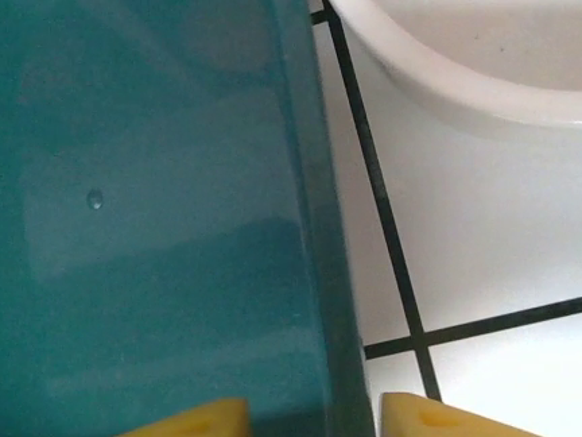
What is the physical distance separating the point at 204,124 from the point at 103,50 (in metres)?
0.045

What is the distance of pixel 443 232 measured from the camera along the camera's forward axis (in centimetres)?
14.8

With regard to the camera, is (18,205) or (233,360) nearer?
(233,360)

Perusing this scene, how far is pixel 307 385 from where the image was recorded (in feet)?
0.478

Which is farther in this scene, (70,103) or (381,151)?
(70,103)

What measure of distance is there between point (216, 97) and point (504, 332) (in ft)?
0.351

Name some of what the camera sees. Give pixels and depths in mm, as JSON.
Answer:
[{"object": "white bin", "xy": [518, 60], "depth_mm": 148}]

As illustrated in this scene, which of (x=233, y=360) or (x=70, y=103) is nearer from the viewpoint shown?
(x=233, y=360)

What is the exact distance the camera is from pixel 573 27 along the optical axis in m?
0.145

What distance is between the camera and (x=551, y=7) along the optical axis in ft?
0.482

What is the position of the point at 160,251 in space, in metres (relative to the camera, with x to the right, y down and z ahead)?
(-0.039, 0.010, 0.161)

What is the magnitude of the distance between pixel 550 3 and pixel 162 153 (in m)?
0.120

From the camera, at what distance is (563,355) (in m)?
0.138

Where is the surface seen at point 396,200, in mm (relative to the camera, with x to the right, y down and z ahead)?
(30, -5, 152)

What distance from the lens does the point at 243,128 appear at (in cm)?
15.9

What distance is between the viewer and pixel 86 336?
0.536ft

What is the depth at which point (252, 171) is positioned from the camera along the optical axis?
157mm

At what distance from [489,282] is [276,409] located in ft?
0.223
